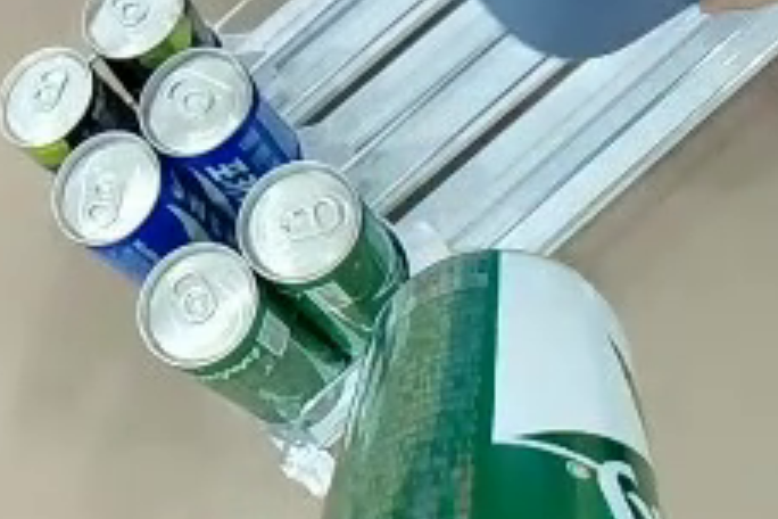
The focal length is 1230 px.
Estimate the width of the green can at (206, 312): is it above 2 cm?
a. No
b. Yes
b. Yes
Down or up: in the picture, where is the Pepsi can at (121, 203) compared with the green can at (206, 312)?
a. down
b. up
b. up
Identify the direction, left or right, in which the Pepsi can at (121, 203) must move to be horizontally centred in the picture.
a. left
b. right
b. right
